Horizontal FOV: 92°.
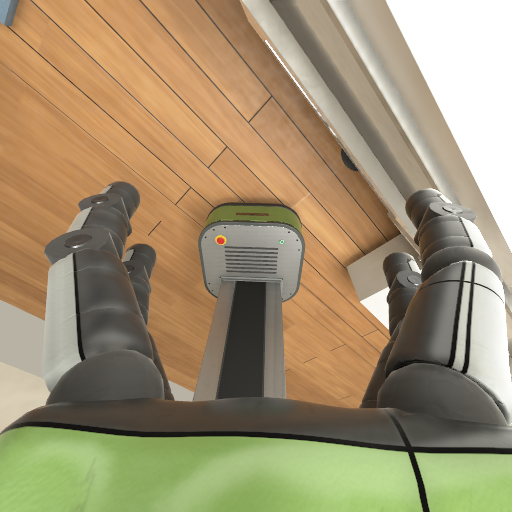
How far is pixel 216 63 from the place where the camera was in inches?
35.19

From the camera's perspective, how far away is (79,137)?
3.499 feet

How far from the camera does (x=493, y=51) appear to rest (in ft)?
0.495

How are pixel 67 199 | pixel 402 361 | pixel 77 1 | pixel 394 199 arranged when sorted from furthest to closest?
pixel 67 199 → pixel 77 1 → pixel 394 199 → pixel 402 361

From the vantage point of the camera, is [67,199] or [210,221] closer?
[210,221]

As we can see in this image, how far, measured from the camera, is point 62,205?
126.5cm

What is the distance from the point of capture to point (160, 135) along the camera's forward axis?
3.430ft

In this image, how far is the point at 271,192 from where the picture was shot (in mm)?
1167

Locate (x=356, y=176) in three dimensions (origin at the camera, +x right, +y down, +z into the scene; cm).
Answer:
(44.8, -35.4, 110.4)

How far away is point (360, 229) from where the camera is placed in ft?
4.128

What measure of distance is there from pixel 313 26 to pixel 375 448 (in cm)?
65.5

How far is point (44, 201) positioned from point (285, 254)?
124.4 cm

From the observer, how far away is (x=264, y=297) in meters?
1.058

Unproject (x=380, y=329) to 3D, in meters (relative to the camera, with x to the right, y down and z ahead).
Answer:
(0.856, 0.505, 1.703)

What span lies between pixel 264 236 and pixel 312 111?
20.48 inches

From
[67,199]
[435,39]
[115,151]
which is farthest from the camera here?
[67,199]

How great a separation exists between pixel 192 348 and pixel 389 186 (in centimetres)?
178.5

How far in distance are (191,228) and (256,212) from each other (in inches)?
16.57

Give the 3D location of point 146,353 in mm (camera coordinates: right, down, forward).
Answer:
(-23, 21, 53)

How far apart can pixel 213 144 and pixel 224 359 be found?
0.855 m

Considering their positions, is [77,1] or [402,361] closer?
[402,361]

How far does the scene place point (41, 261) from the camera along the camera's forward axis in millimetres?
1495

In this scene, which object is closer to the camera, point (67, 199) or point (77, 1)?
point (77, 1)
